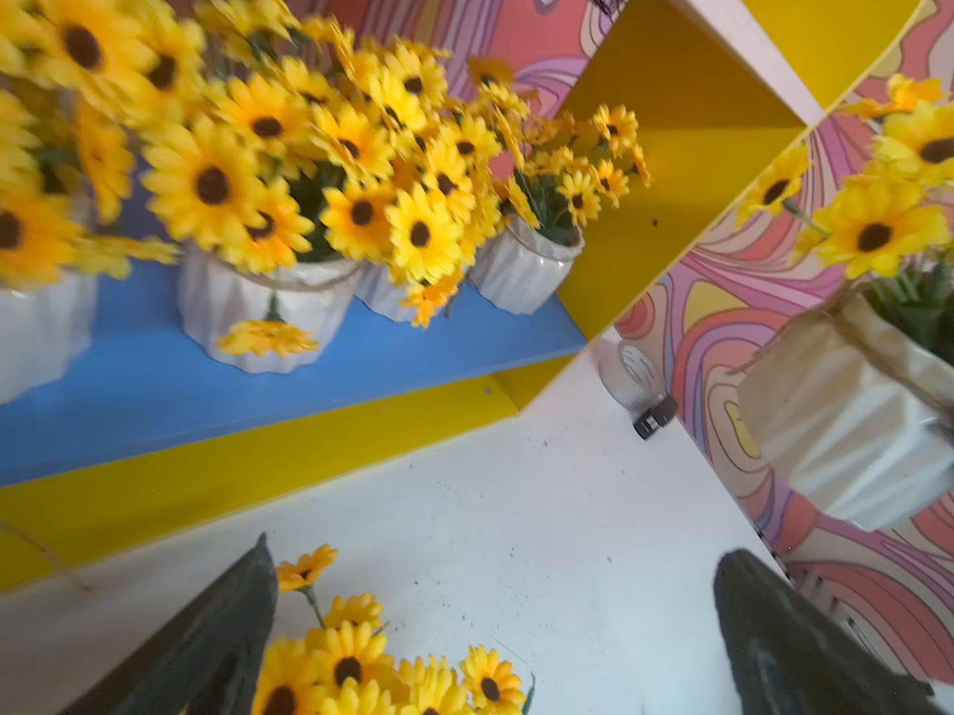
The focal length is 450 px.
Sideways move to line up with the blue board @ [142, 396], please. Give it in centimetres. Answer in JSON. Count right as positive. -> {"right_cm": -17.2}
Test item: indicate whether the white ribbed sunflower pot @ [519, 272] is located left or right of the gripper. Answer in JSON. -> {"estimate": "right"}
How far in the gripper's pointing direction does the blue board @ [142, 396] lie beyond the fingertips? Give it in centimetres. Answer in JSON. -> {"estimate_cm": 11.9}
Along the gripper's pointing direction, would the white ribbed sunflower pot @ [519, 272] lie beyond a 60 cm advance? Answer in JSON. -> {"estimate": false}
